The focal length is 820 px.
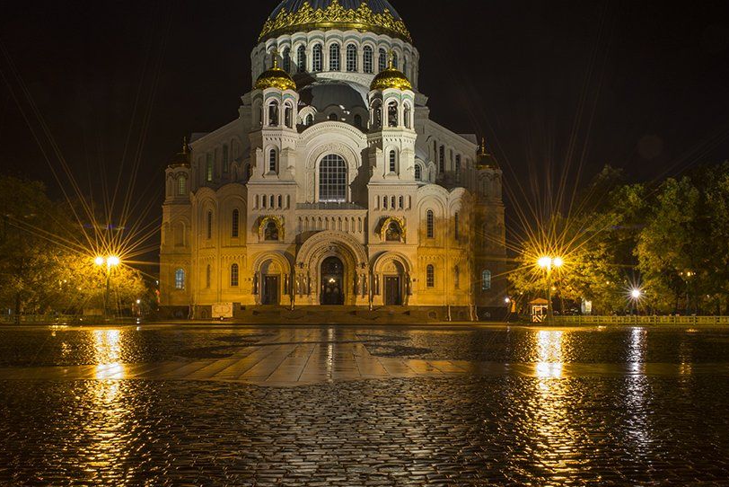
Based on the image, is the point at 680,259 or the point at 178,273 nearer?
the point at 680,259

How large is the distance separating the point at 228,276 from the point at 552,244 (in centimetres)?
2483

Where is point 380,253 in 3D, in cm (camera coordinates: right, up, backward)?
(119, -79, -6267)

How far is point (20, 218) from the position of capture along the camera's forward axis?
5130 cm

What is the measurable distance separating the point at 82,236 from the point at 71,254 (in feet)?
15.5

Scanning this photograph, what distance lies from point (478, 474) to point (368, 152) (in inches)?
2306

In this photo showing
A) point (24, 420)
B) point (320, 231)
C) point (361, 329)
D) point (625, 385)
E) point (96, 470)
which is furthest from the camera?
point (320, 231)

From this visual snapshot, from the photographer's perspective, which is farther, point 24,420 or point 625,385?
point 625,385

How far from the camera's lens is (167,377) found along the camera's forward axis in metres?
16.6

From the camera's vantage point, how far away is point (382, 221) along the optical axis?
62.9 meters

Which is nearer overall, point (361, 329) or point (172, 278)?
point (361, 329)

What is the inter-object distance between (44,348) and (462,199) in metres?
44.4

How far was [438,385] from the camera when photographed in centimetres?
1530

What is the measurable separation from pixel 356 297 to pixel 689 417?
50812mm

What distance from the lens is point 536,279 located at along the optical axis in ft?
183

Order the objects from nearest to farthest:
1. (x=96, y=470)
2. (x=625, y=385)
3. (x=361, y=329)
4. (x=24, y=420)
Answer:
1. (x=96, y=470)
2. (x=24, y=420)
3. (x=625, y=385)
4. (x=361, y=329)

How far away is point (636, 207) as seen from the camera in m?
53.1

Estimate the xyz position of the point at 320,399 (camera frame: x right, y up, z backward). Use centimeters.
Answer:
(-70, -248, -1310)

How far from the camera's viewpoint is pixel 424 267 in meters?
64.4

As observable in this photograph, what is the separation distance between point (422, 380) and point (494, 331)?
26588 millimetres

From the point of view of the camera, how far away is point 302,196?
65.0 meters

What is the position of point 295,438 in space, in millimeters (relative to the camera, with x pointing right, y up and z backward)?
(-787, -2236, -9403)

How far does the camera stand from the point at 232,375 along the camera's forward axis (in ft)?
56.1
